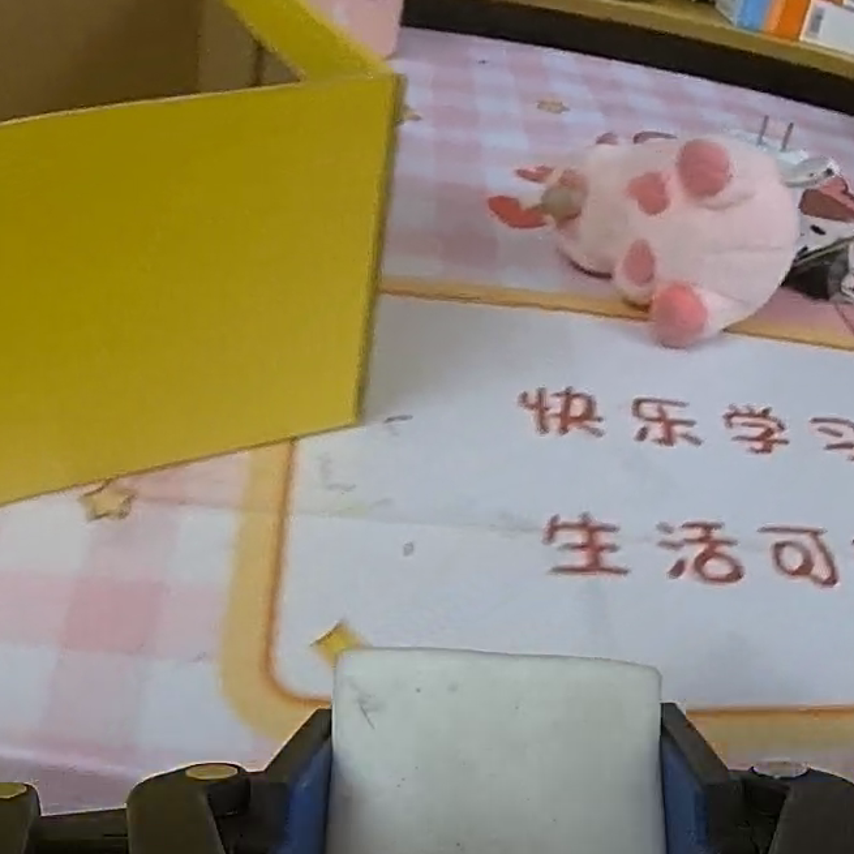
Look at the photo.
Q1. Does the pink plush toy fall short of being as close to the camera as the white block located at (x=493, y=801)?
A. no
B. yes
A1. B

Q2. A helper must lay a rope straight from the camera to one object. Which requires the longest rope, the white block located at (x=493, y=801) or the pink plush toy?
A. the white block
B. the pink plush toy
A2. B

Q3. Which half of the photo could be discarded by mistake without losing the pink plush toy, right or left?
A. left
B. right
A3. A

Q4. Splitting the image down the middle and listing items per half, on which half's list, right or left, does the pink plush toy appear?
A. left
B. right
A4. B

Q5. To drag a selection box from the center of the white block located at (x=493, y=801) to the center of the pink plush toy in top-origin pixel coordinates, would the y displacement be negative or positive?
A. negative
B. positive
A5. A

